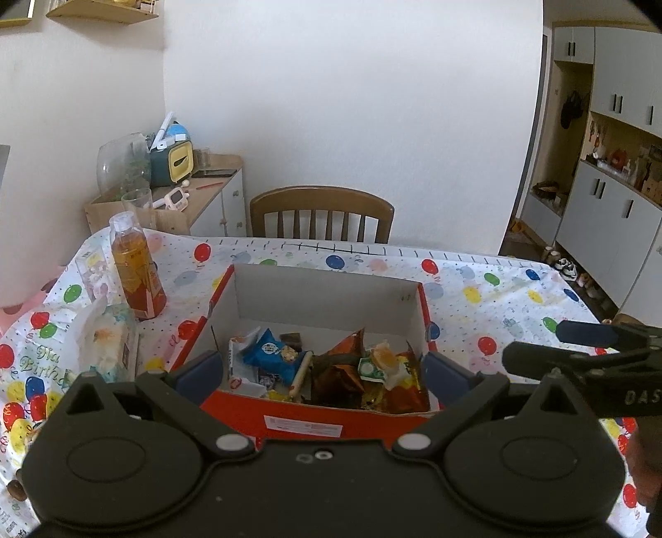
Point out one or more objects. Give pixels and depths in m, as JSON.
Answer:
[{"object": "red box", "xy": [304, 424], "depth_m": 0.281}]

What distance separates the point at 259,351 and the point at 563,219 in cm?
277.5

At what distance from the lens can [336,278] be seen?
0.43m

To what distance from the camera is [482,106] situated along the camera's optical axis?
3.293 feet

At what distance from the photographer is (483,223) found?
4.346 ft

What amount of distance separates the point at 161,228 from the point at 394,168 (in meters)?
0.92

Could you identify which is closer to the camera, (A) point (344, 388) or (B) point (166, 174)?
(A) point (344, 388)

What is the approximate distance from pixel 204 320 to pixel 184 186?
0.75 meters

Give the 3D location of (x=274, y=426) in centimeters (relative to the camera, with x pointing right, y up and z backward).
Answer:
(-5.3, -15.2, -29.6)

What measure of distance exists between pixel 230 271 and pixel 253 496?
0.40m

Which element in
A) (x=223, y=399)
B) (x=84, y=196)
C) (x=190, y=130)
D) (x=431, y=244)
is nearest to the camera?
(x=223, y=399)

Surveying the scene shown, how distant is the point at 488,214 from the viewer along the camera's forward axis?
1.30 metres

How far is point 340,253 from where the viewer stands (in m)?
0.66

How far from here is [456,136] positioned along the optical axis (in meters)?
1.09

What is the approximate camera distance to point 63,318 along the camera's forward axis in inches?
15.93

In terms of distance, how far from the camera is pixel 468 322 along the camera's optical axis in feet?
1.66

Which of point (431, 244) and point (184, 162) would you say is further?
point (431, 244)

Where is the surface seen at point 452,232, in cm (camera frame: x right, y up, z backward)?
(59.8, 23.2, -135.6)
